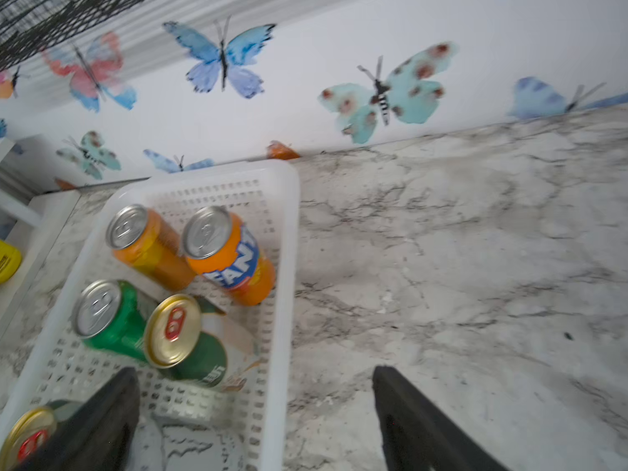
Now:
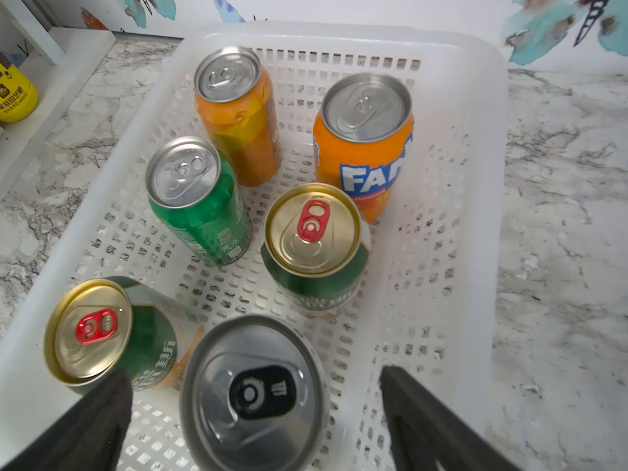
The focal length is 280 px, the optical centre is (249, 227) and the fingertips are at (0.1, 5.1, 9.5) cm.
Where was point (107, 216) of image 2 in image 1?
[56, 352]
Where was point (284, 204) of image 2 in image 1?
[160, 315]
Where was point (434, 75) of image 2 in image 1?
[269, 186]
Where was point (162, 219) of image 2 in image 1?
[89, 345]
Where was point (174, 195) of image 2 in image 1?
[91, 326]
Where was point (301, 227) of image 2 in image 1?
[167, 330]
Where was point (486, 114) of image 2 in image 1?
[286, 213]
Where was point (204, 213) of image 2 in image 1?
[118, 330]
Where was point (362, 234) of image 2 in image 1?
[204, 323]
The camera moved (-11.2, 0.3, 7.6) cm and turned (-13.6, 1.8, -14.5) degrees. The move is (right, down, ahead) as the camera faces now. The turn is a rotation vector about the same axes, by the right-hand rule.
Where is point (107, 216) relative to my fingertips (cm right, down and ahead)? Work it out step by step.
Match in image 1: (56, 352)
Lens distortion: small
Corrected for the turn = (56, 352) rotated by (13.6, -1.8, 14.5) degrees = (37, 231)
Parallax in x = 37 - 107 = -70 px
Pixels from centre = 37 - 249 = -212 px
Depth = (focal length * move right - pixels from centre * move ahead) / parallax = (280 * (-11.2) - (-212) * 7.6) / (-70) = (-3136 - (-1611.2)) / (-70) = -1524.8 / (-70) = 21.8 cm
Right of the camera = (x - centre x) * depth / focal length = (107 - 249) * 21.8 / 280 = -11.1 cm
Down from the camera = (y - centre y) * depth / focal length = (216 - 227) * 21.8 / 280 = -0.9 cm
From the fingertips = (right, down, depth) - fingertips = (-11.1, -0.9, 21.8) - (0.1, 5.1, 9.5) = (-11.2, -6.0, 12.3) cm
Between the fingers? no
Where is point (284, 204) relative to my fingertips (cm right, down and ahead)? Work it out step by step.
Match in image 1: (160, 315)
Lens distortion: small
Corrected for the turn = (160, 315) rotated by (13.6, -1.8, 14.5) degrees = (143, 222)
Parallax in x = 143 - 284 = -141 px
Pixels from centre = 143 - 249 = -106 px
Depth = (focal length * move right - pixels from centre * move ahead) / parallax = (280 * (-11.2) - (-106) * 7.6) / (-141) = (-3136 - (-805.6)) / (-141) = -2330.4 / (-141) = 16.5 cm
Right of the camera ≈ 2.1 cm
Down from the camera ≈ -1.2 cm
From the fingertips = (right, down, depth) - fingertips = (2.1, -1.2, 16.5) - (0.1, 5.1, 9.5) = (2.0, -6.3, 7.0) cm
Between the fingers? no
